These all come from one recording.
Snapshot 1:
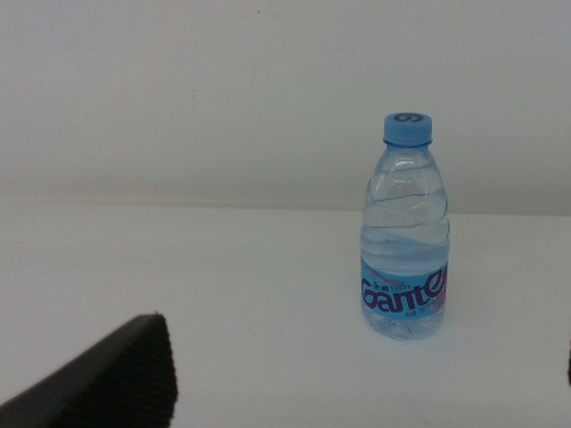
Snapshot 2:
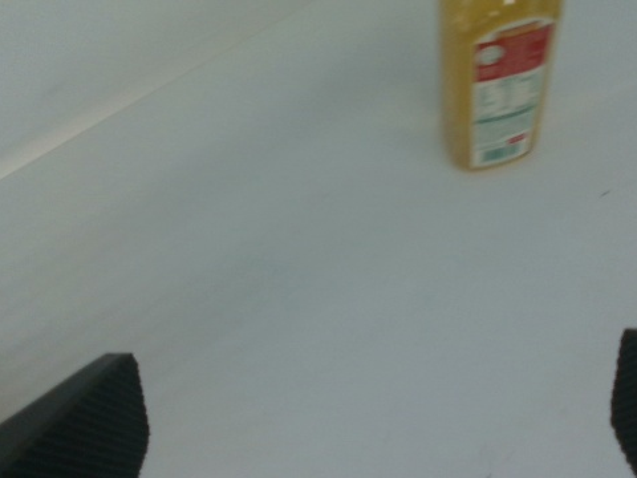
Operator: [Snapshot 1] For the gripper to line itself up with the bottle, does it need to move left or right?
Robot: right
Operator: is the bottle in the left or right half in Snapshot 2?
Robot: right
